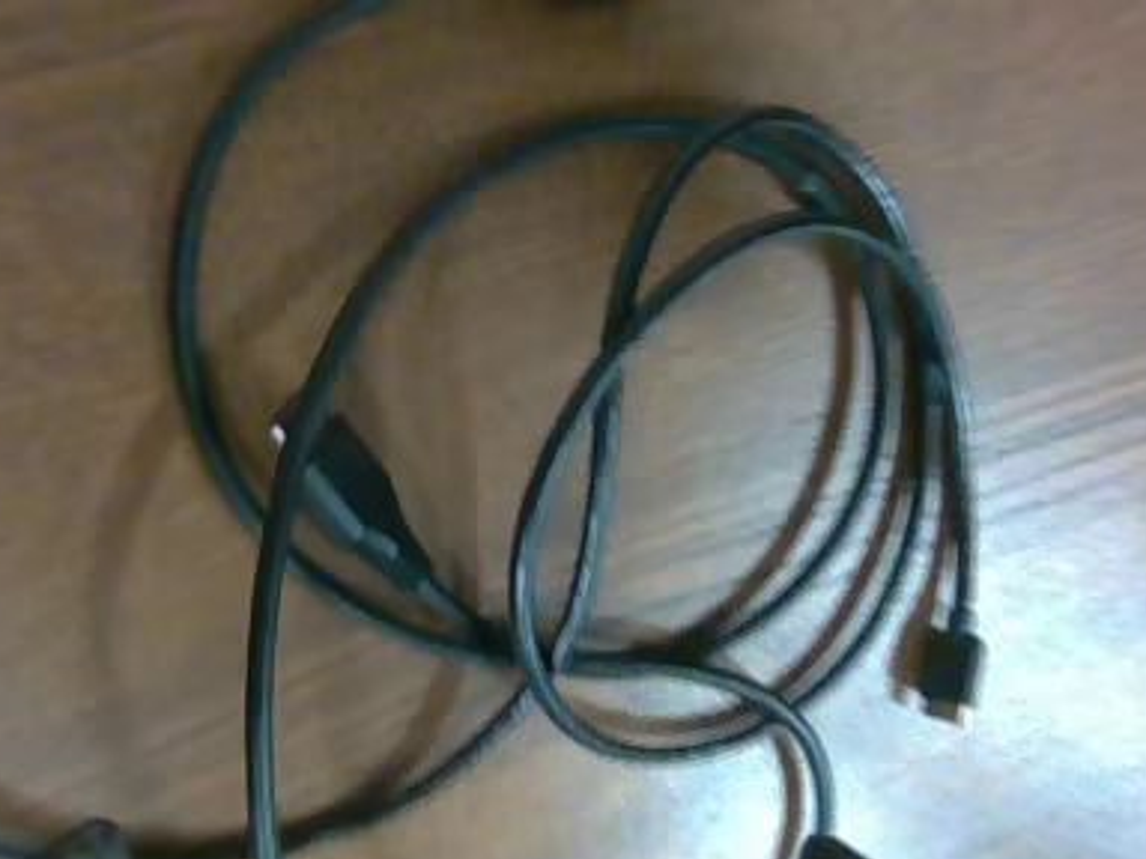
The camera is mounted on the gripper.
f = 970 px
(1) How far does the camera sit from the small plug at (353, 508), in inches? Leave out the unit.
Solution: 8.9
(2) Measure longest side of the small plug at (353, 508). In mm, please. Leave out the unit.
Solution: 41
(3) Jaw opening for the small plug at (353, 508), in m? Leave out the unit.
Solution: 0.018
